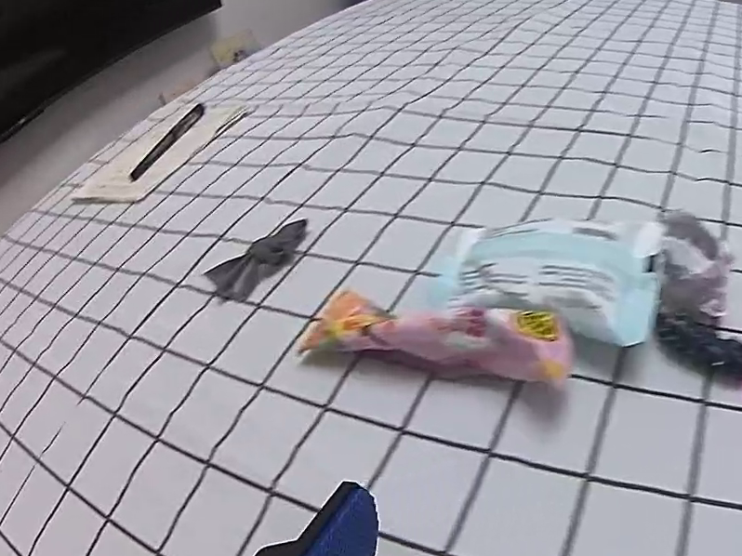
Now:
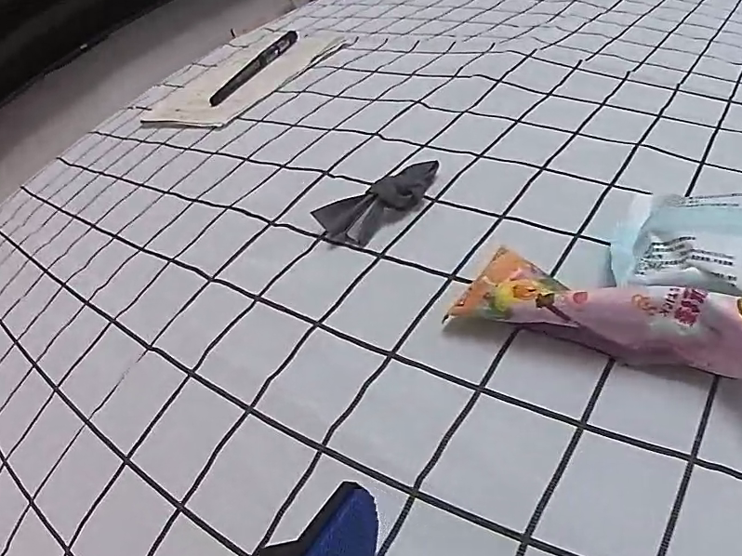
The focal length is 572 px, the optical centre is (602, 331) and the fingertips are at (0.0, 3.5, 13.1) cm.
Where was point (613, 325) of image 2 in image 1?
[418, 345]
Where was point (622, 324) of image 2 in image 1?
[424, 343]
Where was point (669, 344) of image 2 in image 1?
[466, 357]
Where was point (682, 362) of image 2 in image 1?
[482, 371]
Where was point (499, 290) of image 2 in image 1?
[335, 325]
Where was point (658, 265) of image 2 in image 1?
[469, 290]
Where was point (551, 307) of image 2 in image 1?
[370, 335]
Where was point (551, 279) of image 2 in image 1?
[386, 312]
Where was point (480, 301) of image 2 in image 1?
[322, 335]
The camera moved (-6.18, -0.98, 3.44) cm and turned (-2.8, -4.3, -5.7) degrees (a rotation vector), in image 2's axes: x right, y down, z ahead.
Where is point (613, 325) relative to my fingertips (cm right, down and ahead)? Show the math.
Match in image 1: (418, 345)
Lens distortion: small
With the camera's turn undone = (418, 345) rotated by (2.8, 4.3, 5.7) degrees = (465, 301)
Disparity in x = 465 - 613 = -148 px
Pixels from centre = 465 - 602 = -137 px
Depth = (focal length * move right - pixels from centre * move ahead) / disparity = (572 * (-6.18) - (-137) * 3.44) / (-148) = (-3534.96 - (-471.28)) / (-148) = -3063.68 / (-148) = 20.7 cm
Right of the camera = (x - centre x) * depth / focal length = (613 - 602) * 20.7 / 572 = 0.4 cm
Down from the camera = (y - centre y) * depth / focal length = (325 - 331) * 20.7 / 572 = -0.2 cm
Offset = (right, down, depth) - fingertips = (0.4, -0.2, 20.7) - (0.0, 3.5, 13.1) = (0.4, -3.7, 7.6) cm
If I closed now, would that point be between the fingertips? no
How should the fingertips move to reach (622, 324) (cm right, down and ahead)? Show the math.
Match in image 1: (424, 343)
Lens distortion: small
With the camera's turn undone = (424, 343) rotated by (2.8, 4.3, 5.7) degrees = (471, 300)
Disparity in x = 471 - 622 = -151 px
Pixels from centre = 471 - 602 = -131 px
Depth = (focal length * move right - pixels from centre * move ahead) / disparity = (572 * (-6.18) - (-131) * 3.44) / (-151) = (-3534.96 - (-450.64)) / (-151) = -3084.32 / (-151) = 20.4 cm
Right of the camera = (x - centre x) * depth / focal length = (622 - 602) * 20.4 / 572 = 0.7 cm
Down from the camera = (y - centre y) * depth / focal length = (324 - 331) * 20.4 / 572 = -0.2 cm
Offset = (right, down, depth) - fingertips = (0.7, -0.2, 20.4) - (0.0, 3.5, 13.1) = (0.7, -3.7, 7.3) cm
If I closed now, would that point be between the fingertips? no
